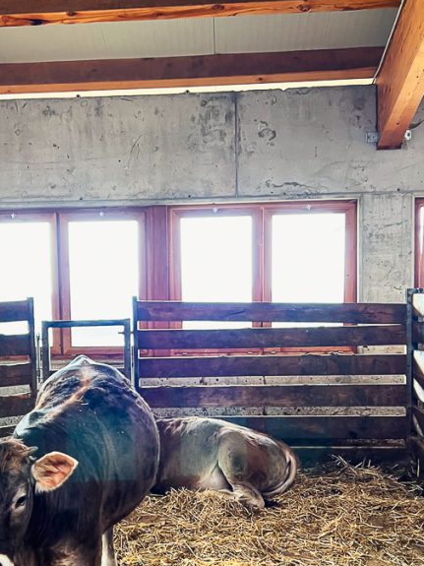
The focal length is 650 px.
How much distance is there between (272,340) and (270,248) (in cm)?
195

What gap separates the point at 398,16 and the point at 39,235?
433 centimetres

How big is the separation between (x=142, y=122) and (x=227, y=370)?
3190 mm

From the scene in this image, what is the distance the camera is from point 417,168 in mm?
7242

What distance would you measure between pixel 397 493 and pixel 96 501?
2981 millimetres

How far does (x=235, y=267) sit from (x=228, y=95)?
187cm

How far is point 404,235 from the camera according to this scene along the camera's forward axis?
7.24 m

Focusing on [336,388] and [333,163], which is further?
[333,163]

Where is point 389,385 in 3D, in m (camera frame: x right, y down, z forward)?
(1.53, 0.89, 5.66)

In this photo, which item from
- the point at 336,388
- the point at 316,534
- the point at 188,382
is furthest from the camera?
the point at 188,382

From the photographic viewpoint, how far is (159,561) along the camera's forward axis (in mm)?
3435

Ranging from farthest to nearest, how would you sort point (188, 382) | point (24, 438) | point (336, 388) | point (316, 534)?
point (188, 382), point (336, 388), point (316, 534), point (24, 438)

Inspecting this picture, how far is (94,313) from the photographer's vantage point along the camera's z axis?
24.8 ft

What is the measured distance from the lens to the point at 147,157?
24.0 ft

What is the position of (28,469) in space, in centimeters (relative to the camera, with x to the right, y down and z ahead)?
(-61, 61, 207)

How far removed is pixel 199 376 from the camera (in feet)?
18.3

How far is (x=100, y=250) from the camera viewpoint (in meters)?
7.52

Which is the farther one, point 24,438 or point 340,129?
point 340,129

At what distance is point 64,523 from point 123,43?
5686 mm

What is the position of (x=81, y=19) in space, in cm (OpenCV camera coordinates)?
(-121, -240, 612)

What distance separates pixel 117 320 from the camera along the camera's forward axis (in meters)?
5.68

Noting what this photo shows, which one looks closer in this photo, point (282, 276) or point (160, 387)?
point (160, 387)

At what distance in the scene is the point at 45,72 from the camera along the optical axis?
6.95 m
